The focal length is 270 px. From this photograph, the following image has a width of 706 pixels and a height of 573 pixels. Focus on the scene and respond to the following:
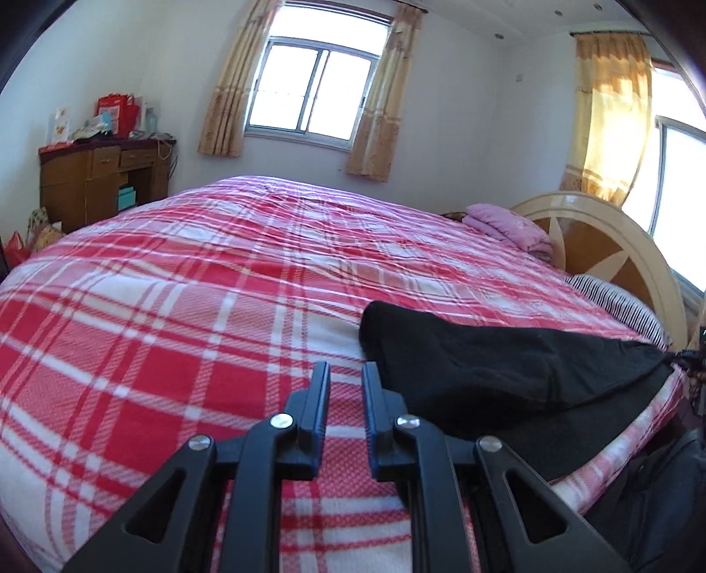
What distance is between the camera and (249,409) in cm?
11.1

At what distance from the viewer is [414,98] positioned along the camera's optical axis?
1.774 meters

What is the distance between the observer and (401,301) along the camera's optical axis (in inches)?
11.12

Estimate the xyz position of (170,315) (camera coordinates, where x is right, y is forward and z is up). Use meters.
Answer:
(-0.104, 0.137, -0.009)

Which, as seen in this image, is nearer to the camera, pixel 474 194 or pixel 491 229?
pixel 491 229

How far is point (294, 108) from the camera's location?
1789 millimetres

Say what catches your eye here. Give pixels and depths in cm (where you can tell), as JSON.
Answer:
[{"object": "bed", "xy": [221, 281], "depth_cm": 19.4}, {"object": "desk", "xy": [100, 181]}, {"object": "pants", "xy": [506, 370]}]

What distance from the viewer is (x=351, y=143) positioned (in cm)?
191.9

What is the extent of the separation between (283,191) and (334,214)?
1.066ft

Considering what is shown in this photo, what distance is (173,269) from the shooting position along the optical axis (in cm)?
18.5

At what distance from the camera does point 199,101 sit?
1510mm

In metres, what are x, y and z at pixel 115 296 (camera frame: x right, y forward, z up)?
(-0.150, 0.128, 0.003)

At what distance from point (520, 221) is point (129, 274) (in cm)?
162.4

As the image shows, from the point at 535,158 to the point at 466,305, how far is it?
1.981m

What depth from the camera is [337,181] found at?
205.6 cm

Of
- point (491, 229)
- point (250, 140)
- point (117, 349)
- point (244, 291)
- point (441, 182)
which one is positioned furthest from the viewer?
point (441, 182)

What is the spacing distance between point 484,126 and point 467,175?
0.563 metres

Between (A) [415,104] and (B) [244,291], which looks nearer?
(B) [244,291]
